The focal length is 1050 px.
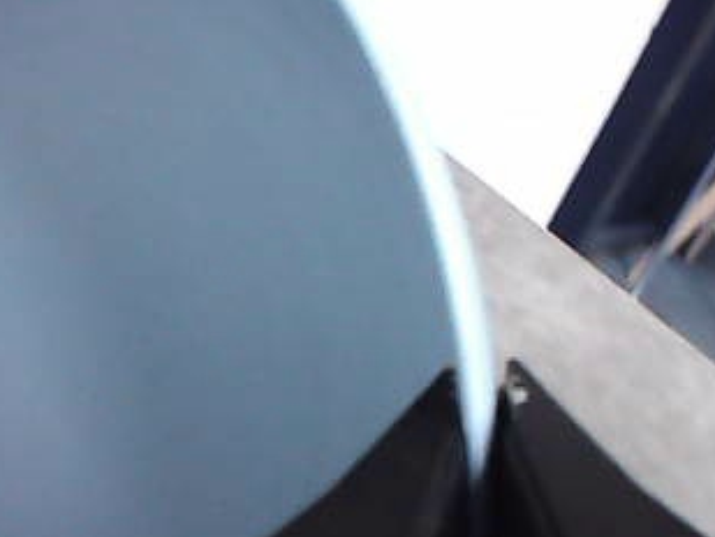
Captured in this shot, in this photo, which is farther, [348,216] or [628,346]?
[628,346]

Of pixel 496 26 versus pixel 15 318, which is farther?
pixel 496 26

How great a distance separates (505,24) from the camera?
116.0cm

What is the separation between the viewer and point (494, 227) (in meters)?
0.925

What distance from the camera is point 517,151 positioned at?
135.8 cm

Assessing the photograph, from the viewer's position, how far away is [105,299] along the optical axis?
0.651ft

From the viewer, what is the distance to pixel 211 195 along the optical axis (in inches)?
7.16

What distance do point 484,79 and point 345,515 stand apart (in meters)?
1.138

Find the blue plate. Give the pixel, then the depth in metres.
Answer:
[77, 227], 0.199 metres

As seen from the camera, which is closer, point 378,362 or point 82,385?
point 378,362

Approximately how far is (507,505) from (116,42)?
0.376 ft

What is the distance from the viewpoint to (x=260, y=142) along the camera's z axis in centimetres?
17.4

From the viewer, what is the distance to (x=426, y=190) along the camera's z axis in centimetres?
14.7

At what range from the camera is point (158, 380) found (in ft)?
0.634

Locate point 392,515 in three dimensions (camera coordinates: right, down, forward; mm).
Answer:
(3, 21, 94)

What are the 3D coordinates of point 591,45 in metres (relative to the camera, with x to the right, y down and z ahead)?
(0.299, -0.287, 1.310)

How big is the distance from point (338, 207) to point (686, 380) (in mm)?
722

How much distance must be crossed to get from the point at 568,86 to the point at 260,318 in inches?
47.69
